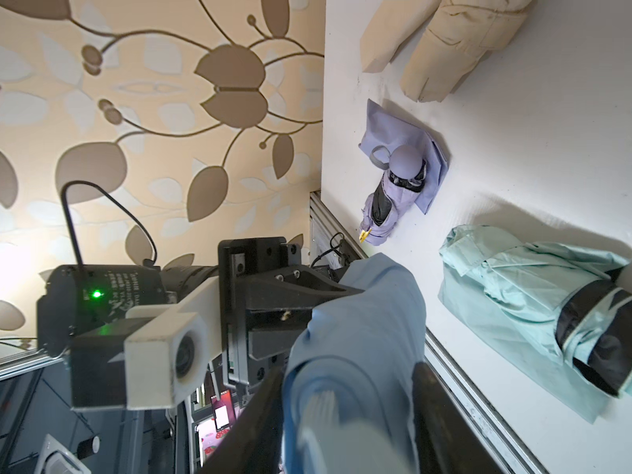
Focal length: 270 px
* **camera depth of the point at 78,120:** 53.2 cm
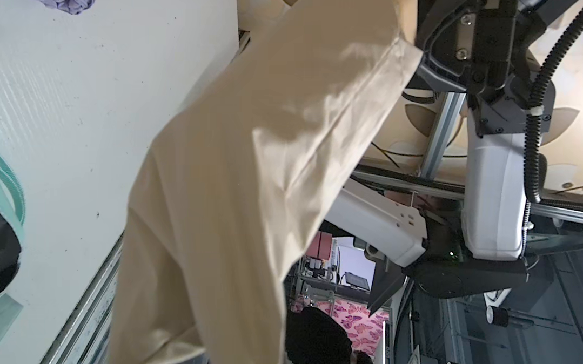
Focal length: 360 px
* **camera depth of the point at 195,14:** 43.7 cm
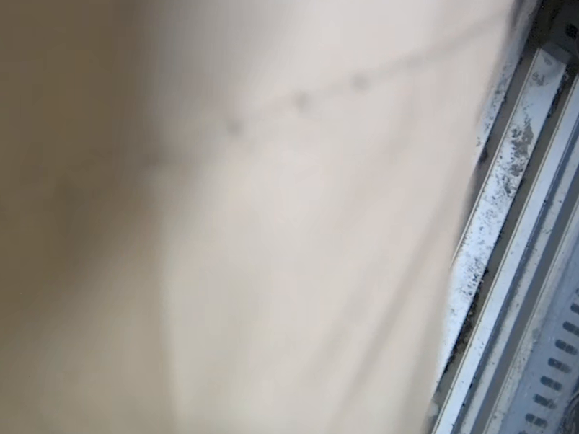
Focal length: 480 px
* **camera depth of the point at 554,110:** 30.3 cm
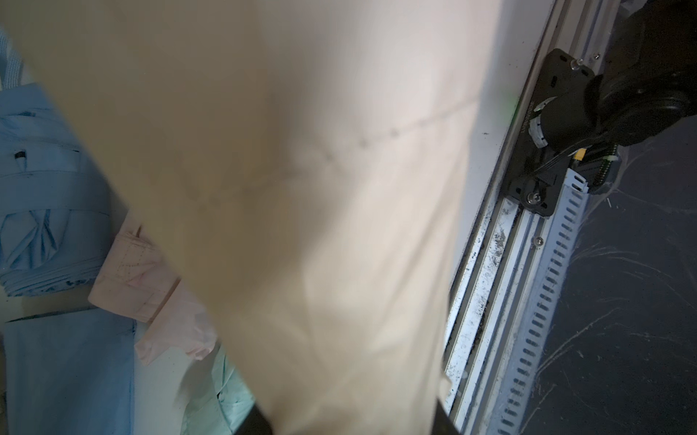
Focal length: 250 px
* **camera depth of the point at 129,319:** 22.1 cm
